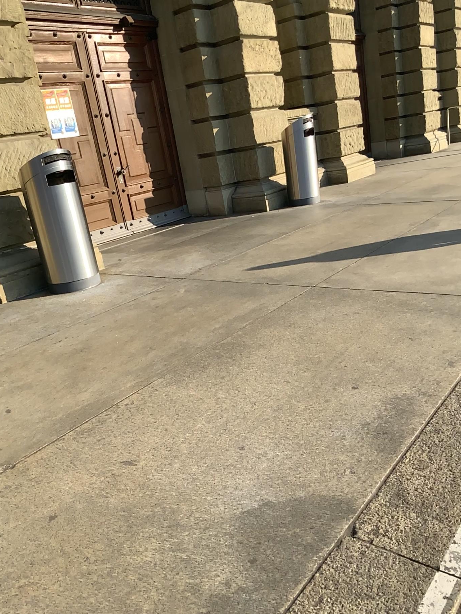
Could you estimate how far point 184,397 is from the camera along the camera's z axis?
259cm

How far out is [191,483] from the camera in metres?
1.94

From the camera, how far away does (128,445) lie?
2254mm

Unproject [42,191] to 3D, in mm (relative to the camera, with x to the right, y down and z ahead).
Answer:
(-1690, -1045, 4817)

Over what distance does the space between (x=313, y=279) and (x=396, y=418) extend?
207 centimetres

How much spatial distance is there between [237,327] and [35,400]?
125 cm

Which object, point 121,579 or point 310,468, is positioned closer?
point 121,579

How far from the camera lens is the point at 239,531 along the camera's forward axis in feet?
5.48

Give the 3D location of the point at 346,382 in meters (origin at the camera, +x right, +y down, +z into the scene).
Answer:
(0.54, 0.35, 2.49)

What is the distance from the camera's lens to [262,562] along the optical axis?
1.54 metres

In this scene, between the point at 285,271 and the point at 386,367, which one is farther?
the point at 285,271

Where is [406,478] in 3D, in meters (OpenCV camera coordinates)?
(0.59, 0.57, 1.79)

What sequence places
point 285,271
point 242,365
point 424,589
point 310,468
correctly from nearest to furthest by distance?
point 424,589
point 310,468
point 242,365
point 285,271

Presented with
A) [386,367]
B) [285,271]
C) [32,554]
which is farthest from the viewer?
[285,271]

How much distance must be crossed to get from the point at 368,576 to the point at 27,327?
3211mm

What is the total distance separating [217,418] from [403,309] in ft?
4.92

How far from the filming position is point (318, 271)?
427cm

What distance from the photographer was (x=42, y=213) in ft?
15.9

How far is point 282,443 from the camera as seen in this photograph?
2.10 m

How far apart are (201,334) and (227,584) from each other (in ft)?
6.37

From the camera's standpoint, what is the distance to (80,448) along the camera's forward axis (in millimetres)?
2307

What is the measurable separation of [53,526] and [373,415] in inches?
50.3

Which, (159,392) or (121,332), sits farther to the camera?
(121,332)
